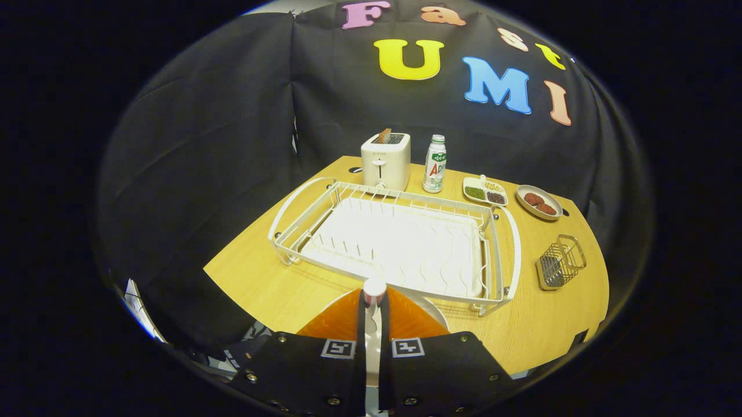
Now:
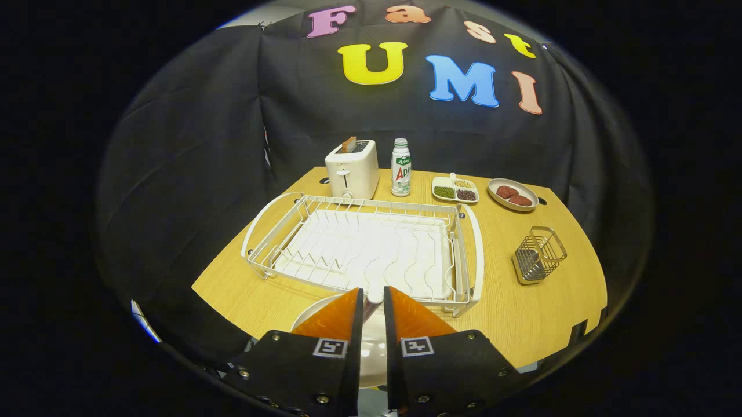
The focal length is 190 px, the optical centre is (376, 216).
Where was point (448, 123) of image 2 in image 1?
[481, 125]
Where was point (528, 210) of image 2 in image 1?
[553, 219]
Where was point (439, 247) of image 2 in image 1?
[471, 245]
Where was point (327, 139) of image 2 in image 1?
[358, 130]
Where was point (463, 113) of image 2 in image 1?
[496, 116]
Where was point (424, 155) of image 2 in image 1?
[455, 155]
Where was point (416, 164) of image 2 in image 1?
[448, 162]
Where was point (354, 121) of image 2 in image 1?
[387, 115]
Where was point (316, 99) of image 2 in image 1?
[350, 89]
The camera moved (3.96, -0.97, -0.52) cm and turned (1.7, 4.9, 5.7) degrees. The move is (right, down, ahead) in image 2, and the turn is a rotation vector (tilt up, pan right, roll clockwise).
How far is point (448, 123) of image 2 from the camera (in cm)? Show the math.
Match in image 1: (481, 125)
Lens distortion: too large to triangulate
Estimated depth ≈ 73.2 cm
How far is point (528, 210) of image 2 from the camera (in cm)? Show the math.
Match in image 1: (553, 219)
Lens distortion: too large to triangulate
Estimated depth ≈ 42.7 cm
